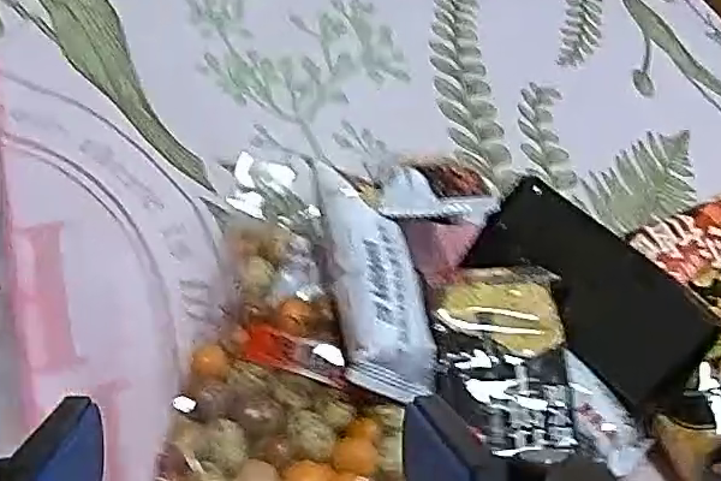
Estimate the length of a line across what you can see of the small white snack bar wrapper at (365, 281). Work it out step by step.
Actual size ≈ 3.2 cm
Edges: (333, 287), (416, 272)
Apparent size = √((416 - 333)² + (287 - 272)²) = 84 px
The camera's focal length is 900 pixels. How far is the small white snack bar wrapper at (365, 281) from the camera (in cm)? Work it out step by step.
Depth = focal length × actual size / apparent size = 900 × 3.2 / 84 = 34.3 cm
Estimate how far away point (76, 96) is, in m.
0.449
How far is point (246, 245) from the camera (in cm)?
36.9
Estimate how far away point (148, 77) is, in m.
0.468
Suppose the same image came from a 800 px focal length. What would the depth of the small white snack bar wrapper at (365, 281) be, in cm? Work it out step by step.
Depth = focal length × actual size / apparent size = 800 × 3.2 / 84 = 30.5 cm
